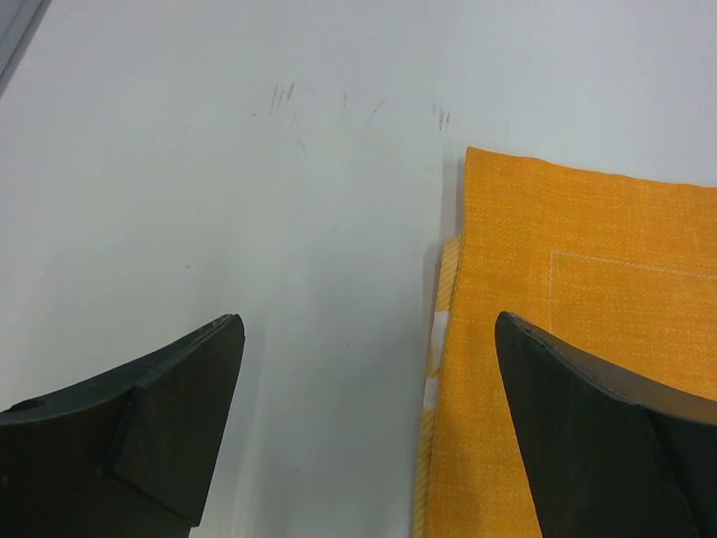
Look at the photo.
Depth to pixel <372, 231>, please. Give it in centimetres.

Approximately 21.5 centimetres

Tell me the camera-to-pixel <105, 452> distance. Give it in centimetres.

Approximately 7.4 centimetres

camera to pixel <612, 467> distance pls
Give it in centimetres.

Approximately 7.8 centimetres

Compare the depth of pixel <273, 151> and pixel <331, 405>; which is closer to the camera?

Pixel <331, 405>

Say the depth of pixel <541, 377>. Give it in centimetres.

Approximately 10.9 centimetres

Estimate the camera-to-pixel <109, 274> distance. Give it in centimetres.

Approximately 20.7 centimetres

